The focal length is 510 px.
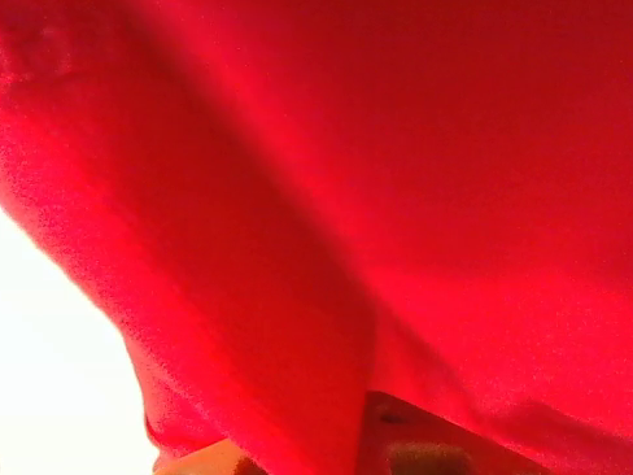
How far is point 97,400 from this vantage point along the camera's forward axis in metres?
0.34

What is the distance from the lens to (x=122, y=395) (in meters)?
0.34

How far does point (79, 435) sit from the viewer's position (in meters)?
0.33

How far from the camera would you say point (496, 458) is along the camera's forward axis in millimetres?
67

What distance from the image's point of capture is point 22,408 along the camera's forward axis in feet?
1.17

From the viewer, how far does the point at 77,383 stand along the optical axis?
0.35 m

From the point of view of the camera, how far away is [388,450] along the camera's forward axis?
0.07m

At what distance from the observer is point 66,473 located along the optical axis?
0.32m
